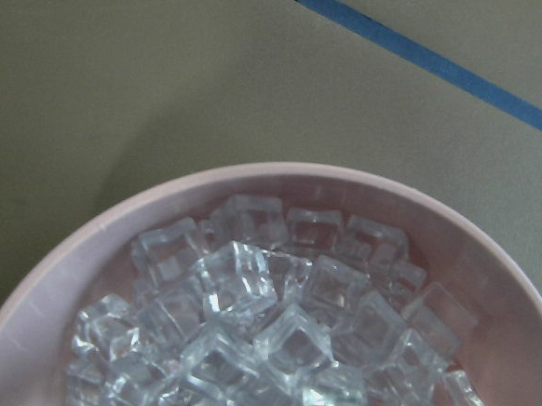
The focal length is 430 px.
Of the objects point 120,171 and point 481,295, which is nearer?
point 481,295

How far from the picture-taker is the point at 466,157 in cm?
23.0

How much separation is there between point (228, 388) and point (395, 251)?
8.7 centimetres

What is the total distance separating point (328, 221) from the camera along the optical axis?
18.3cm

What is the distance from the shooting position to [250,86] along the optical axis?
0.718ft

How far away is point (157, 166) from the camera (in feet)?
0.721

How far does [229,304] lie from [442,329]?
87 mm

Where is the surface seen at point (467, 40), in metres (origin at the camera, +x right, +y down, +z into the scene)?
(0.104, -0.086, 0.224)

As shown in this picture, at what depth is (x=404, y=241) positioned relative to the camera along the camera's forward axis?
0.578ft

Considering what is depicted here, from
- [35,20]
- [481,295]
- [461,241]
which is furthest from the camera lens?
[35,20]

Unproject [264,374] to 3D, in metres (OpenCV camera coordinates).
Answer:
(-0.002, 0.067, 0.169)

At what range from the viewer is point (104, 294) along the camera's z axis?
0.180 metres

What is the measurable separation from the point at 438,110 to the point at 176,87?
137 mm

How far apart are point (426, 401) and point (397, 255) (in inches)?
2.45

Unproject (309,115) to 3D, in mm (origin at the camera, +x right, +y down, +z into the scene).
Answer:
(20, -46, 222)

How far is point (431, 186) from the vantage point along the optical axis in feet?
0.756

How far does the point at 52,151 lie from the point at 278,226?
0.400ft

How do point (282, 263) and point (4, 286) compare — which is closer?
point (282, 263)

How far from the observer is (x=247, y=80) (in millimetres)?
218

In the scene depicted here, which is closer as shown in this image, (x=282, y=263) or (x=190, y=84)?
(x=282, y=263)

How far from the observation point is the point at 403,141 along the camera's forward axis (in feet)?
0.744

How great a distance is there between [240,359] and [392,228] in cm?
8.0

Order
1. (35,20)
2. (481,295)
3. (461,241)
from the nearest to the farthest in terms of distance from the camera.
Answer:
(461,241), (481,295), (35,20)
